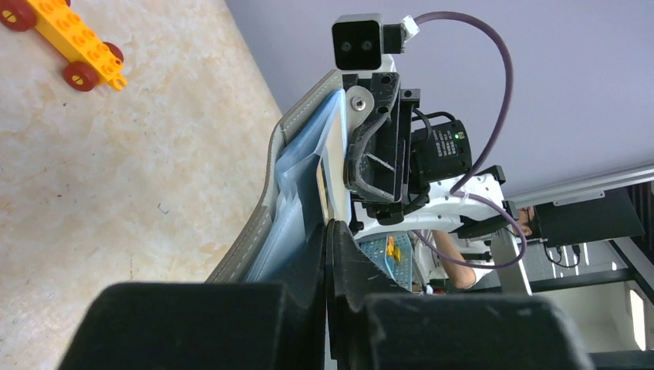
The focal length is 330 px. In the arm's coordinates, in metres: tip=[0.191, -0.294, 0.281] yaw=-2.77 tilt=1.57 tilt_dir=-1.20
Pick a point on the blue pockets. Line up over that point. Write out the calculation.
Blue pockets: at (297, 166)
Where the gripper would land: (19, 320)
Gap right in the picture ≈ -0.036 m, after correcting for the viewing angle (in raw pixels, the point is right of the landing spot)
Gap up in the picture ≈ 0.006 m
Picture right, in the arm's axes = (cos(yaw), sin(yaw)) = (cos(-2.77), sin(-2.77)) = (-0.932, -0.363)
Picture up, in the arm's axes = (-sin(yaw), cos(yaw)) = (0.363, -0.932)
Move = gap right * picture right + gap up * picture up = -0.036 * (-0.932, -0.363) + 0.006 * (0.363, -0.932) = (0.036, 0.007) m
Goal = tip + move = (0.191, -0.294) + (0.036, 0.007) = (0.227, -0.287) m
Length of the move = sqrt(0.036^2 + 0.007^2) = 0.037 m
Already lined up (within 0.02 m)? 0.037 >= 0.02, so no
